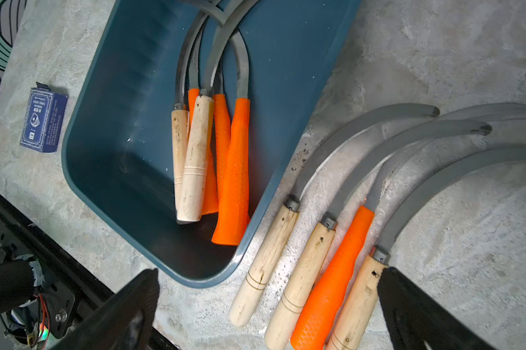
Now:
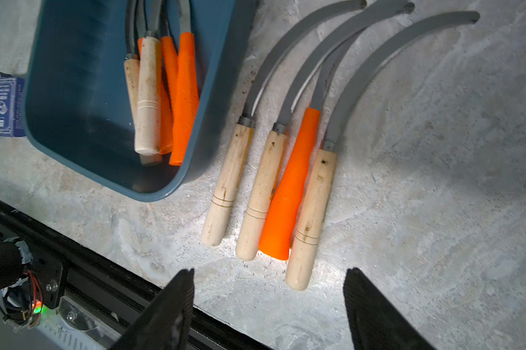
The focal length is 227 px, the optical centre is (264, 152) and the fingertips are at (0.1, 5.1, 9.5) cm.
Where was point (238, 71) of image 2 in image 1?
[292, 150]
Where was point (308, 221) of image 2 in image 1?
[349, 332]
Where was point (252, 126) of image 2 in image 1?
[299, 210]
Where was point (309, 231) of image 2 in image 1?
[349, 342]
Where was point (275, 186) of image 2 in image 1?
[316, 281]
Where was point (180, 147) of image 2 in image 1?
[225, 228]
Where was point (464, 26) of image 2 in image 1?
out of view
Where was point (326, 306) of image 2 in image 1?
out of view
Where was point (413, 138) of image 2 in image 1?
[471, 267]
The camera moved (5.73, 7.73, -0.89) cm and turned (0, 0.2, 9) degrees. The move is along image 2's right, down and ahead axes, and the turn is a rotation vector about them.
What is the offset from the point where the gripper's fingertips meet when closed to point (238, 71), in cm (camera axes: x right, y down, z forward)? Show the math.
In image 1: (292, 150)
Lens distortion: small, but non-square pixels can throw off triangulation
Depth: about 25.2 cm
Right of the camera: about -2.9 cm
Down from the camera: about -8.4 cm
From the fingertips = (right, down, depth) - fingertips = (-2.9, -8.4, 25.2) - (0.1, 5.1, 9.5) = (-3.0, -13.5, 15.7) cm
Between the fingers? no
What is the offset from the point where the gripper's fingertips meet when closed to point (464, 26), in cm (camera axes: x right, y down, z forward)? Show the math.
In image 1: out of view, so can't triangulate
Depth: about 20.1 cm
Right of the camera: about 17.8 cm
Down from the camera: about -10.5 cm
From the fingertips = (right, down, depth) - fingertips = (17.8, -10.5, 20.1) - (0.1, 5.1, 9.5) = (17.7, -15.6, 10.6) cm
Between the fingers? no
